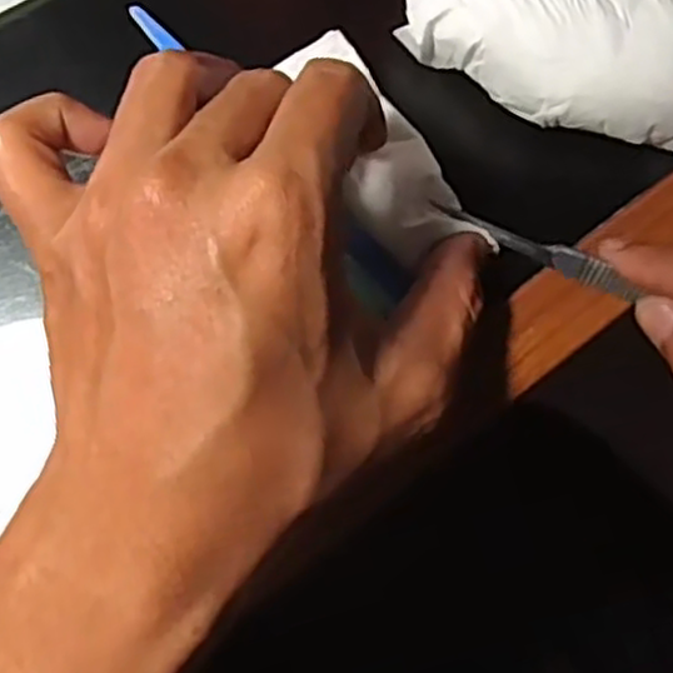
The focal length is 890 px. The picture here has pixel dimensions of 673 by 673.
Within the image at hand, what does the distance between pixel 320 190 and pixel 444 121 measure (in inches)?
4.71

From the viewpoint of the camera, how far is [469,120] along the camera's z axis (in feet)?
0.986

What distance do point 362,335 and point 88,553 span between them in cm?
7.7

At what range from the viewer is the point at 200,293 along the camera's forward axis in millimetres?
196

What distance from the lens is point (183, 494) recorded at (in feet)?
0.666

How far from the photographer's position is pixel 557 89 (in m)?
0.257

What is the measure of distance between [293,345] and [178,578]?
0.177ft

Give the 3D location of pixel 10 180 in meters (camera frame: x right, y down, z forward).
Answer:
(-0.082, -0.040, 0.221)

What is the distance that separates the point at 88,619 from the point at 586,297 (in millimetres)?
163

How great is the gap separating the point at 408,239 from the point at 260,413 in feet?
0.295

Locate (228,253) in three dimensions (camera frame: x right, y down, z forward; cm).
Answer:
(-2.4, -1.9, 19.4)

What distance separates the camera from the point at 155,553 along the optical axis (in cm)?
20.3

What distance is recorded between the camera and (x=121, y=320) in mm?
205

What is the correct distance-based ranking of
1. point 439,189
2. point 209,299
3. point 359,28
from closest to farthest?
1. point 209,299
2. point 439,189
3. point 359,28

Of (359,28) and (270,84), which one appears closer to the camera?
(270,84)

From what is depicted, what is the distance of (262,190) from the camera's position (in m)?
0.192

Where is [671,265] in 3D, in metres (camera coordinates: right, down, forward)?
(0.092, -0.020, 0.248)

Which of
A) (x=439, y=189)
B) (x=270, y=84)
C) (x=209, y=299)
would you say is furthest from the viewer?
(x=439, y=189)

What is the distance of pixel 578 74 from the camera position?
0.831ft

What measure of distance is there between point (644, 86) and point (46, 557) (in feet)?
0.656

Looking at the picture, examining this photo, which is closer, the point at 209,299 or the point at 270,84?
the point at 209,299

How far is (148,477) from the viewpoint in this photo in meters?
0.204

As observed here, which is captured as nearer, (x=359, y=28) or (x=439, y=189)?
(x=439, y=189)
